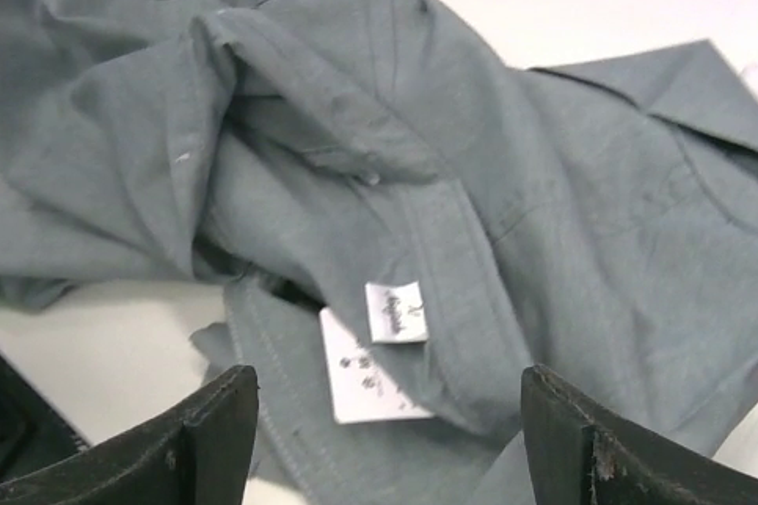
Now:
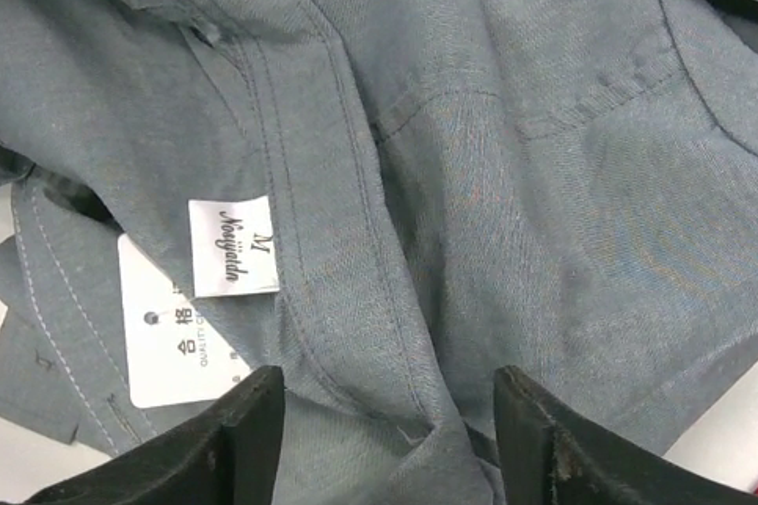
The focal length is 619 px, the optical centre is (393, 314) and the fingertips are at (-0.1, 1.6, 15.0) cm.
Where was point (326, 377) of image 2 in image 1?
[460, 398]
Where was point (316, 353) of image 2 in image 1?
[453, 380]
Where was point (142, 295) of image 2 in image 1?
[338, 347]
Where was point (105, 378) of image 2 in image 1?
[293, 417]
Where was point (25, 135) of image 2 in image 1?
[262, 244]
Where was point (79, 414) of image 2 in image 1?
[270, 448]
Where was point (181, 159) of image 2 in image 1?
[357, 256]
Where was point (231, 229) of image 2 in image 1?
[393, 303]
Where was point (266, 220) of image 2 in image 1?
[416, 296]
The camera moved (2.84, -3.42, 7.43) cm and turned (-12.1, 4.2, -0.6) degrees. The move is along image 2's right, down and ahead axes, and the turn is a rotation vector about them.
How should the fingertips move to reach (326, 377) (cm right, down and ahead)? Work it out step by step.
In image 1: (460, 398)
Lens distortion: small
Corrected for the turn = (460, 398) rotated by (12.1, -4.2, 0.6) degrees = (414, 267)
Parallax in y = 267 - 377 = -110 px
Pixels from centre = 267 - 314 = -47 px
Depth = (focal length × move down - pixels from centre × move ahead) / parallax = (619 × (-3.42) - (-47) × 7.43) / (-110) = (-2116.98 - (-349.21)) / (-110) = -1767.77 / (-110) = 16.1 cm
Right of the camera = (x - centre x) × depth / focal length = (326 - 393) × 16.1 / 619 = -1.7 cm
Down from the camera = (y - centre y) × depth / focal length = (377 - 314) × 16.1 / 619 = 1.6 cm
From the fingertips = (right, down, depth) - fingertips = (-1.7, 1.6, 16.1) - (-0.1, 1.6, 15.0) = (-1.6, 0.0, 1.1) cm
Between the fingers? maybe
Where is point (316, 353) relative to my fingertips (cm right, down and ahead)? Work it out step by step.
In image 1: (453, 380)
Lens distortion: small
Corrected for the turn = (453, 380) rotated by (12.1, -4.2, 0.6) degrees = (407, 249)
Parallax in y = 249 - 353 = -104 px
Pixels from centre = 249 - 314 = -65 px
Depth = (focal length × move down - pixels from centre × move ahead) / parallax = (619 × (-3.42) - (-65) × 7.43) / (-104) = (-2116.98 - (-482.95)) / (-104) = -1634.03 / (-104) = 15.7 cm
Right of the camera = (x - centre x) × depth / focal length = (316 - 393) × 15.7 / 619 = -2.0 cm
Down from the camera = (y - centre y) × depth / focal length = (353 - 314) × 15.7 / 619 = 1.0 cm
From the fingertips = (right, down, depth) - fingertips = (-2.0, 1.0, 15.7) - (-0.1, 1.6, 15.0) = (-1.9, -0.6, 0.7) cm
Between the fingers? maybe
